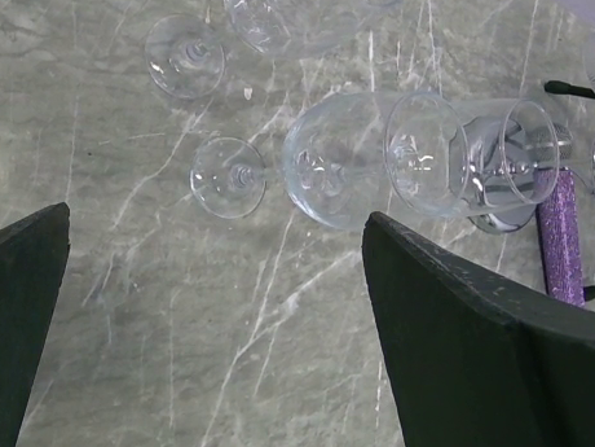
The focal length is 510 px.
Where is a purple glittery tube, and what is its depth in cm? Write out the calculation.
Location: (556, 220)
Edge pixels: (540, 240), (578, 237)
Size in pixels = √((578 − 540)² + (240 − 237)²) = 38 px
Real size ≈ 4.6 cm
Depth = focal length × real size / size in pixels = 510 × 4.6 / 38 = 61.7 cm
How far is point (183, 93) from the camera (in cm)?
40.1
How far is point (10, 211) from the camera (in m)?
0.329
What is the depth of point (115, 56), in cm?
37.6
